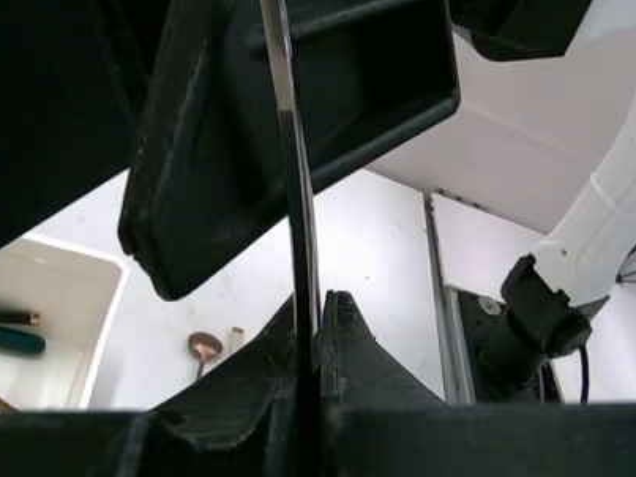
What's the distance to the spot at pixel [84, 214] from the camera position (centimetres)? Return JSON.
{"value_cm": 58.0}

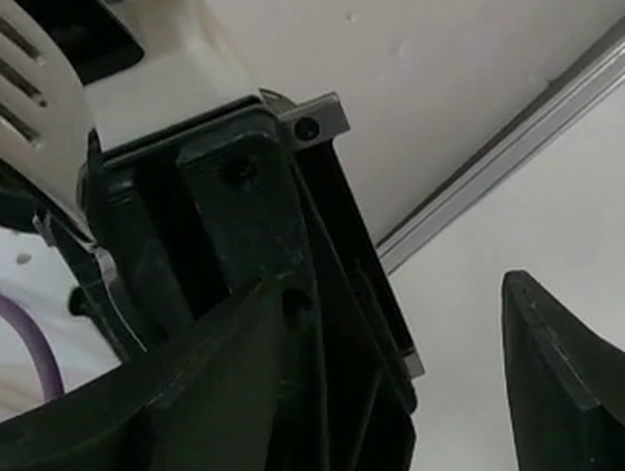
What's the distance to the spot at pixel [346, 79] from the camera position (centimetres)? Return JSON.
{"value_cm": 73.1}

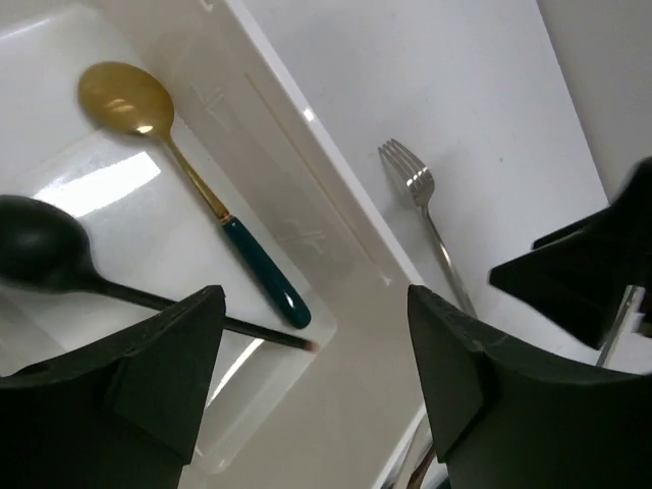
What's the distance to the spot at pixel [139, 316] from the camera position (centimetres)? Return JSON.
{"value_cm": 20.4}

